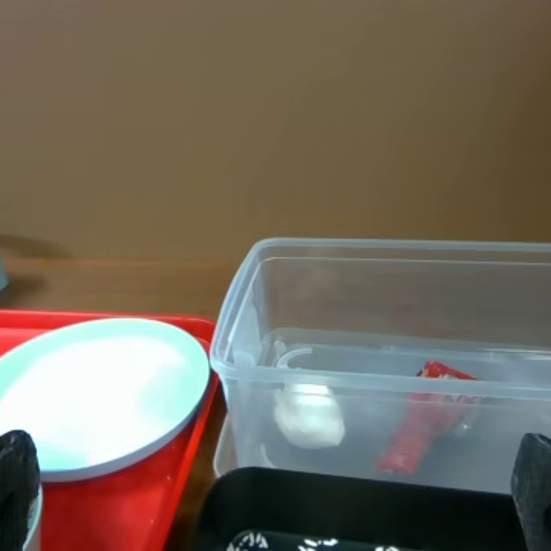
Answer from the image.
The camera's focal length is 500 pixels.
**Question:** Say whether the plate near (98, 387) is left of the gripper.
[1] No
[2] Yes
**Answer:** 2

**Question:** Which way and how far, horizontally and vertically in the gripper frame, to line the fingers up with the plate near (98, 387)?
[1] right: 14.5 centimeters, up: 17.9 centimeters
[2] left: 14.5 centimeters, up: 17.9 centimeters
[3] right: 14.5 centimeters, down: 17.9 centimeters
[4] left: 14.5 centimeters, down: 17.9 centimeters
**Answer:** 4

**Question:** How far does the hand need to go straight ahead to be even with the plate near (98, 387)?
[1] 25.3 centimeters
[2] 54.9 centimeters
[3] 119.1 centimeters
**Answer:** 1

